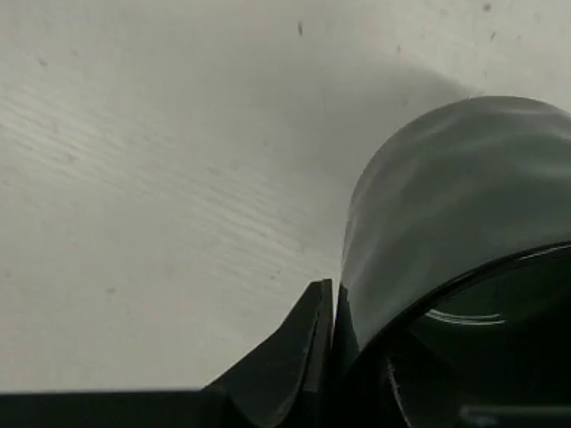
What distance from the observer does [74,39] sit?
0.239 metres

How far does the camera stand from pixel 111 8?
0.770 ft

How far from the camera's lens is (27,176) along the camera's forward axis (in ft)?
0.848

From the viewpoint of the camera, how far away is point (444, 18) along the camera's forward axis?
228 millimetres

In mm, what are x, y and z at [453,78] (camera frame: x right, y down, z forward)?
(70, -57, 235)

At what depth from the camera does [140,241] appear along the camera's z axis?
0.265 metres

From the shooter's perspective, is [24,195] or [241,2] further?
[24,195]

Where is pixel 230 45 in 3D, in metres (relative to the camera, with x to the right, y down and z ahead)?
(-0.022, -0.069, 0.236)

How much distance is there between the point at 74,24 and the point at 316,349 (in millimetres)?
196

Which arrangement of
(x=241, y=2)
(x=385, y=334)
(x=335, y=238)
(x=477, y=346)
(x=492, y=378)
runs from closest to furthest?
(x=492, y=378)
(x=385, y=334)
(x=477, y=346)
(x=241, y=2)
(x=335, y=238)

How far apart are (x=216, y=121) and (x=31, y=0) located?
0.085 metres

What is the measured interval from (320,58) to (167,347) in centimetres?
15.0

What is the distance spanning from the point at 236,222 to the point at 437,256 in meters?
0.165

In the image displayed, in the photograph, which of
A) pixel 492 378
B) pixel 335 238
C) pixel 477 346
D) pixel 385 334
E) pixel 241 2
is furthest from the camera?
pixel 335 238

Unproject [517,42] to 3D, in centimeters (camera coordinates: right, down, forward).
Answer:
(9.6, -7.1, 22.9)

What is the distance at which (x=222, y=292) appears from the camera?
0.271 m

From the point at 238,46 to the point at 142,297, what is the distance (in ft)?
0.396

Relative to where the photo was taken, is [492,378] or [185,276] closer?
[492,378]

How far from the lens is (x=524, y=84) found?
23.4 cm

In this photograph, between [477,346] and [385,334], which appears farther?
[477,346]

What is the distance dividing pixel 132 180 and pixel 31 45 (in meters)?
0.066

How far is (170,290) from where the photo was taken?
272mm

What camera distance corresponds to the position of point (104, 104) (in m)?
0.247
